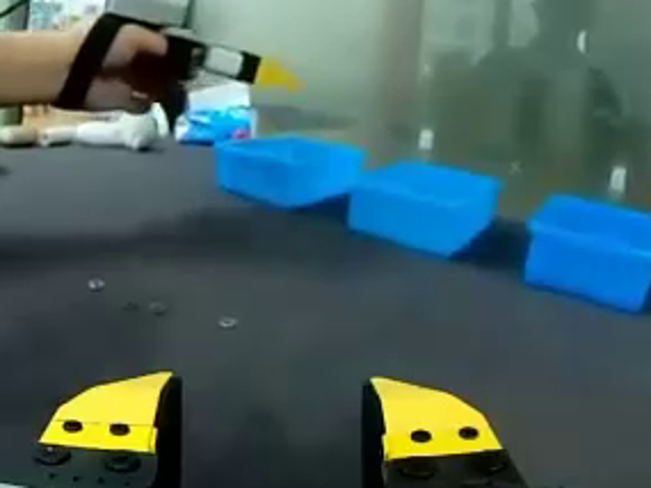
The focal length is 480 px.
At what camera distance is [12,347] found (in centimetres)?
20.2

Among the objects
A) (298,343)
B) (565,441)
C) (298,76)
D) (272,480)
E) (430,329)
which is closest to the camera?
(272,480)

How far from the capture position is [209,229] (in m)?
0.41

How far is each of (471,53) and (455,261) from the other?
0.36m

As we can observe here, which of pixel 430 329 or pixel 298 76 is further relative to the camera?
pixel 298 76

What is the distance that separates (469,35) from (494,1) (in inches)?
2.47

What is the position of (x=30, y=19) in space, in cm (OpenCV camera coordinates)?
(-107.5, -78.7, 138.4)

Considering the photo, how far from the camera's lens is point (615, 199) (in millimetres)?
564

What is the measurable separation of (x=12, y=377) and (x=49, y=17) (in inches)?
68.27

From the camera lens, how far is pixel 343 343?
0.892 ft

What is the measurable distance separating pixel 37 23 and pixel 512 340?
5.975ft

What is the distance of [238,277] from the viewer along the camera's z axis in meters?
0.33

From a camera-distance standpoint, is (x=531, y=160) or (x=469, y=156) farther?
(x=469, y=156)

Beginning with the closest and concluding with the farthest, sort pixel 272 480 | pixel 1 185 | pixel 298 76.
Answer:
1. pixel 272 480
2. pixel 1 185
3. pixel 298 76

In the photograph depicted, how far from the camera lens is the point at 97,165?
0.57m

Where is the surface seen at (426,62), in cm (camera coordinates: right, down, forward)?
(15.3, -26.1, 66.7)

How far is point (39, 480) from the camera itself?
0.209 feet

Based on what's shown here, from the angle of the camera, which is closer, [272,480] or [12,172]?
[272,480]

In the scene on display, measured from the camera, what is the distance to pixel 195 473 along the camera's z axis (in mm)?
163

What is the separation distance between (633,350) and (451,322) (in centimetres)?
13.4

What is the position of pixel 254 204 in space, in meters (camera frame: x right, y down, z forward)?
(-0.075, -0.042, 0.510)

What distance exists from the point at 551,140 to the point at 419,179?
0.20 meters

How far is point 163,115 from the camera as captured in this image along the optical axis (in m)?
0.86
